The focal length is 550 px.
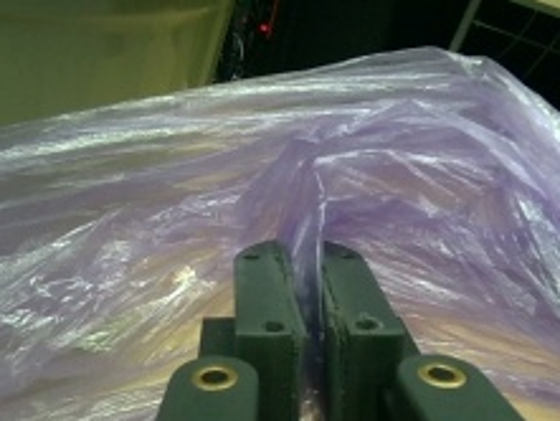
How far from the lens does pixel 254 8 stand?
1995 mm

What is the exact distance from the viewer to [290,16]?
199.2 centimetres

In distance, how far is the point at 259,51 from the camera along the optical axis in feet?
6.784

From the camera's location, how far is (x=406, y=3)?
163.8cm

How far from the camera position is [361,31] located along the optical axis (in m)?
1.692

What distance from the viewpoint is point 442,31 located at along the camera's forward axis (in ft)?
5.984

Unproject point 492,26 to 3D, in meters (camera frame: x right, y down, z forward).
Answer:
(0.661, -0.572, 1.795)

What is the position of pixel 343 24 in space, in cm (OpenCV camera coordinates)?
(19.2, -57.4, 175.4)

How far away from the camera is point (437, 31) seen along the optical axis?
183.1 cm

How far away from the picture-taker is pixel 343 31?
5.768 ft

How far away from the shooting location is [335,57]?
180.6 centimetres
